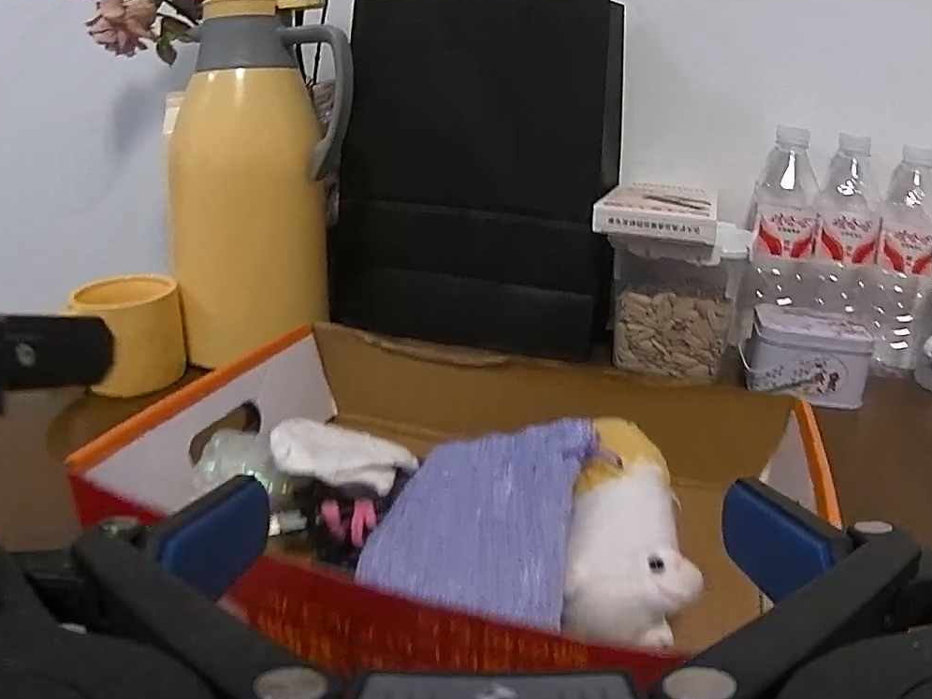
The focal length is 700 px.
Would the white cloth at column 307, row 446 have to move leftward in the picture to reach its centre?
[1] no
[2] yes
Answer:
[1]
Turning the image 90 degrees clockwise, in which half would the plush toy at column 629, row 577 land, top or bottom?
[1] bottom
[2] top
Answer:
[1]
